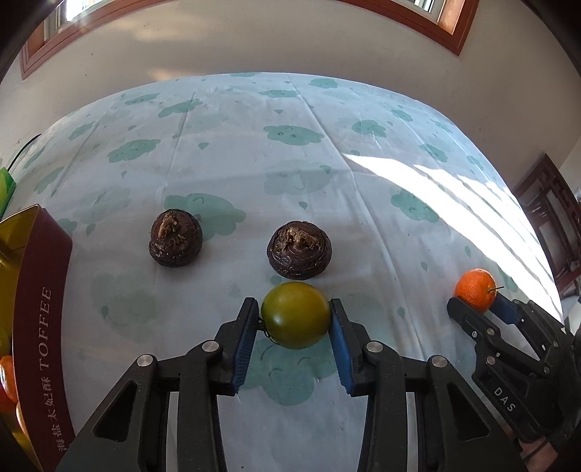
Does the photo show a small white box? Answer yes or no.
no

Which lies at the greater depth: the mandarin at [474, 288] or the point at [171, 152]? Use a full sentence. Not visible? Then just say 'N/A'.
Comparing the mandarin at [474, 288] with the point at [171, 152], the object at greater depth is the point at [171, 152].

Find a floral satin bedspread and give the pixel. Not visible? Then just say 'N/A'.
N/A

I need to know: is the point at [188, 321] over 5 cm from the camera? Answer yes or no.
yes

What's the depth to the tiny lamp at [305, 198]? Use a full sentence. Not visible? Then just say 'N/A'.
N/A

Where in the image do you see a cloud-print cloth, and how far from the camera (in centimetres)? Not visible? Then just say 'N/A'.
[290, 163], 20.0 cm

